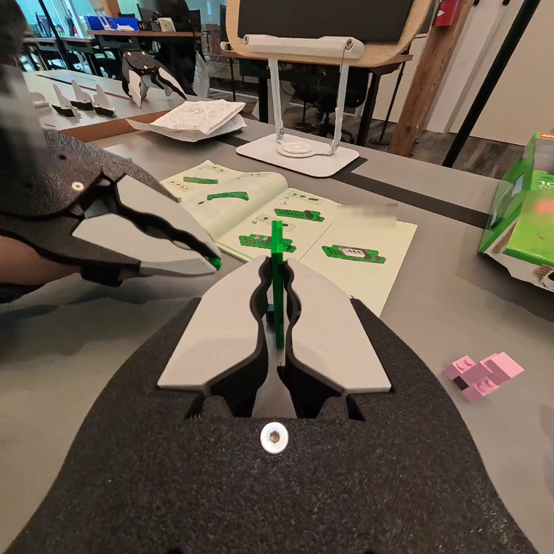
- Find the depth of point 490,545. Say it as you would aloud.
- thirty-seven millimetres
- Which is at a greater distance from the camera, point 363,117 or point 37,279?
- point 363,117
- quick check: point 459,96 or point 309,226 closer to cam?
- point 309,226
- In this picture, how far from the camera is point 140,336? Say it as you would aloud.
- one hundred ninety-four millimetres
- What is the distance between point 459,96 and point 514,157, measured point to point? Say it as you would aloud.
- nine hundred thirty-one millimetres
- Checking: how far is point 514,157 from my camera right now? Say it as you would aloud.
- two thousand three hundred forty millimetres
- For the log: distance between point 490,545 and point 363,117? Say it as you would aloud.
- two thousand one hundred sixty-five millimetres
